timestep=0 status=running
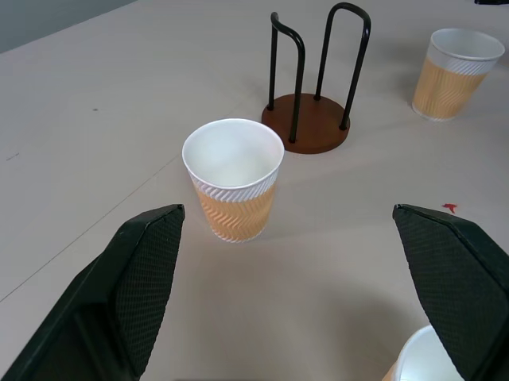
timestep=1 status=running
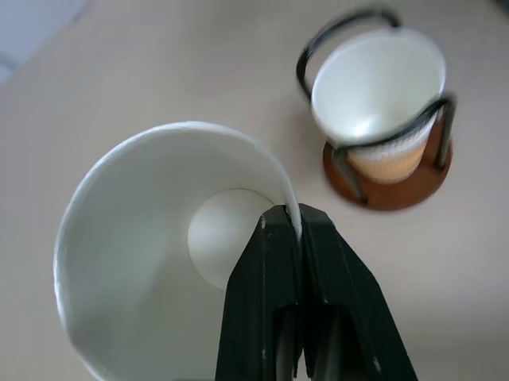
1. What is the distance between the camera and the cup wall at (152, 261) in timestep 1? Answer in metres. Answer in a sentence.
The cup wall at (152, 261) in timestep 1 appears at a camera distance of 0.125 m.
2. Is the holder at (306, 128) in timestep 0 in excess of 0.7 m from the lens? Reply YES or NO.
NO
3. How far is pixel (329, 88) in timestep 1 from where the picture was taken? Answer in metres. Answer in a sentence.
The image puts pixel (329, 88) in timestep 1 at a depth of 0.220 m.
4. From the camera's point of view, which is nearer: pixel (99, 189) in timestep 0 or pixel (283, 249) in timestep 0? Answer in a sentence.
Looking at pixel (99, 189) in timestep 0 and pixel (283, 249) in timestep 0, the camera sits closer to pixel (283, 249) in timestep 0.
